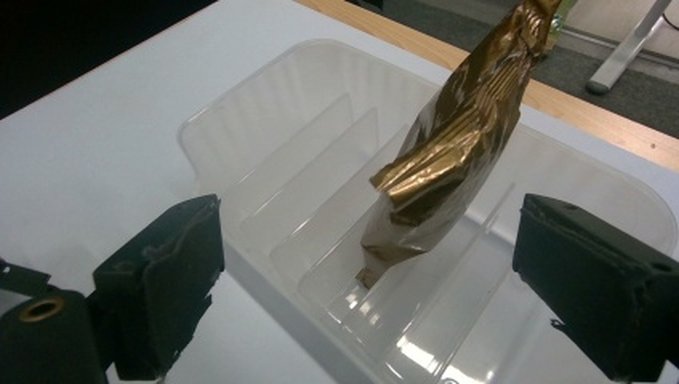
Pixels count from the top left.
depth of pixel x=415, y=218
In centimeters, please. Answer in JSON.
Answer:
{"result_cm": 10.2}
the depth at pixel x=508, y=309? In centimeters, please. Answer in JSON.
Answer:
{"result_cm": 22.7}
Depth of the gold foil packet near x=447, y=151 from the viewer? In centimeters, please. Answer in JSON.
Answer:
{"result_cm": 8.9}
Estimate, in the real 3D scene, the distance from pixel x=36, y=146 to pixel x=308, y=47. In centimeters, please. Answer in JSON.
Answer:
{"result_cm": 29.3}
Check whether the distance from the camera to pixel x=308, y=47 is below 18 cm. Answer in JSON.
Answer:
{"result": false}
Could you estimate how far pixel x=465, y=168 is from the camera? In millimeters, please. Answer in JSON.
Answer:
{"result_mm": 91}
